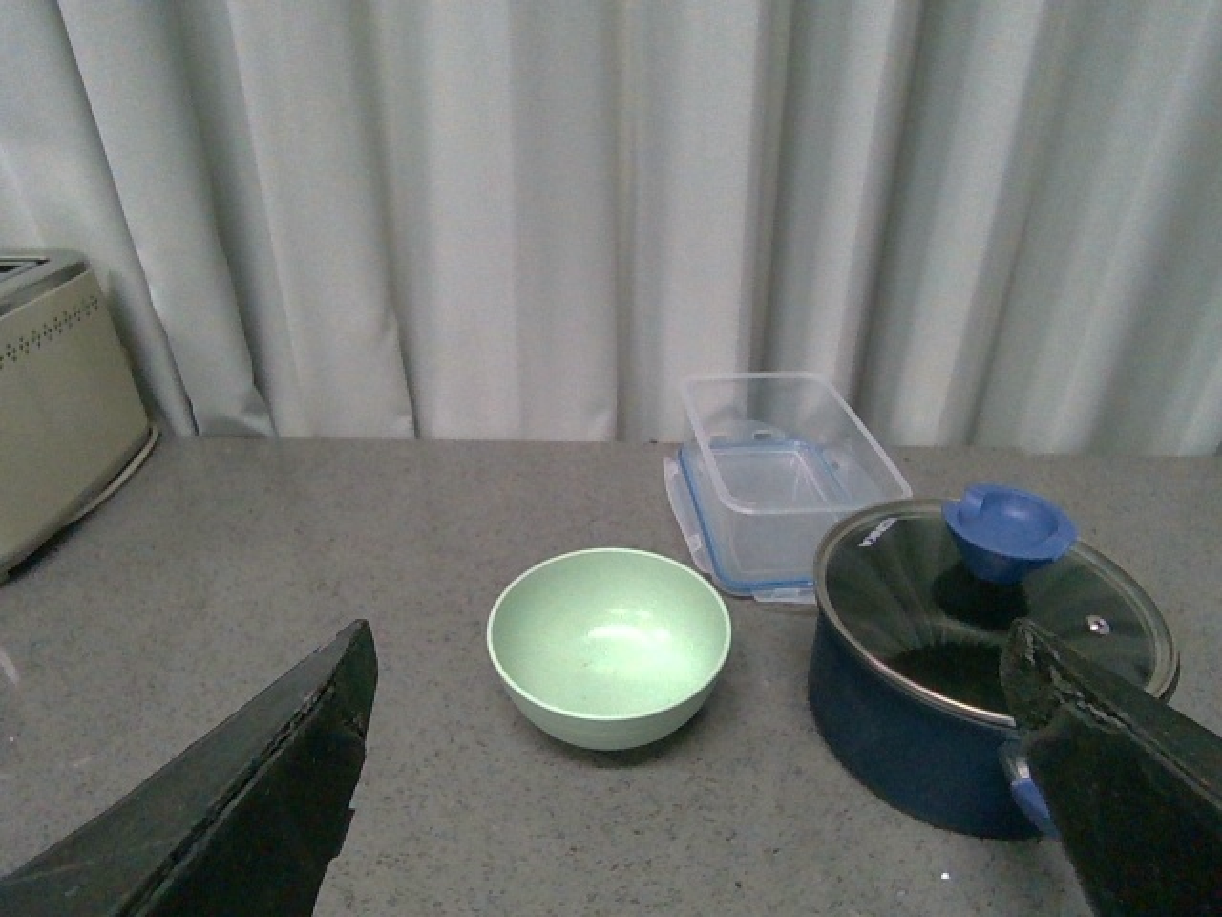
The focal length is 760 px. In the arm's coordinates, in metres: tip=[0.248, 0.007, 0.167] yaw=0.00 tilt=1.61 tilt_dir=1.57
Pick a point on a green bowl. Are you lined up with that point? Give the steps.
Green bowl: at (608, 644)
Going straight down, the gripper lands: below the picture
Gap right in the picture ≈ -0.018 m
Gap up in the picture ≈ 0.294 m
Picture right, in the arm's axes = (cos(yaw), sin(yaw)) = (cos(0.00), sin(0.00)) = (1.000, 0.000)
Picture up, in the arm's axes = (-sin(yaw), cos(yaw)) = (0.000, 1.000)
Move = gap right × picture right + gap up × picture up = -0.018 × (1.000, 0.000) + 0.294 × (0.000, 1.000) = (-0.018, 0.294) m
New position = tip + move = (0.248, 0.007) + (-0.018, 0.294) = (0.230, 0.301) m
Distance to move = √((-0.018)² + 0.294²) = 0.295 m
Lined up (within 0.02 m)? 0.295 ≥ 0.02, so no
